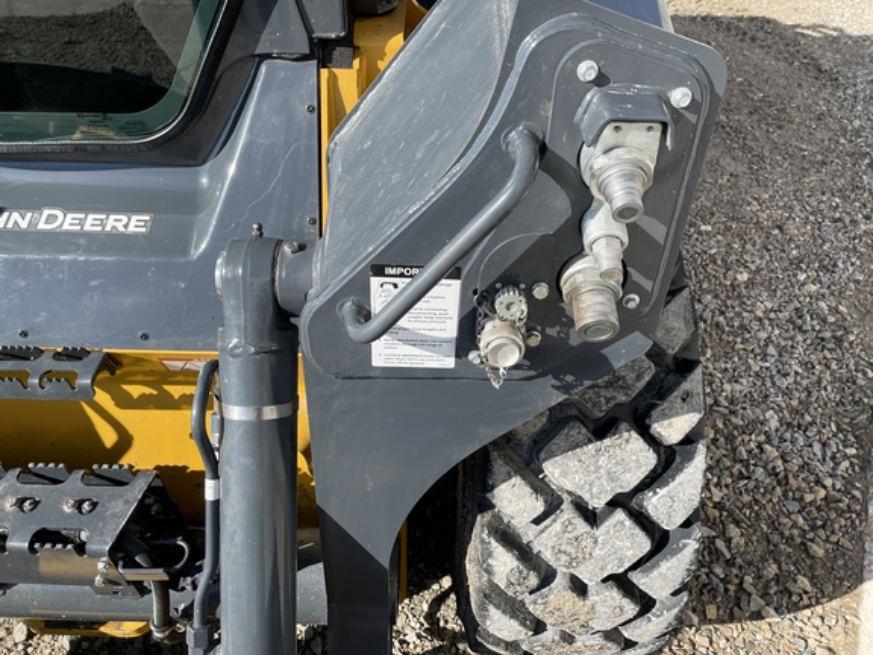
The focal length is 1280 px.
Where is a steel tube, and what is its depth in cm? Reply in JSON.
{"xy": [453, 247], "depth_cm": 121.9}
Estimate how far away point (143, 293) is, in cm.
160.8
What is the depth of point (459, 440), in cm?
147.3
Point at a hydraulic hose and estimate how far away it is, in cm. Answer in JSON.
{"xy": [209, 493], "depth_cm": 149.4}
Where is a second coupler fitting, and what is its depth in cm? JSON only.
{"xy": [622, 167], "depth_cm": 120.1}
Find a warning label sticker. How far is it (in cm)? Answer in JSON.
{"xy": [420, 320], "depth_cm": 135.4}
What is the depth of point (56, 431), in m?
1.759
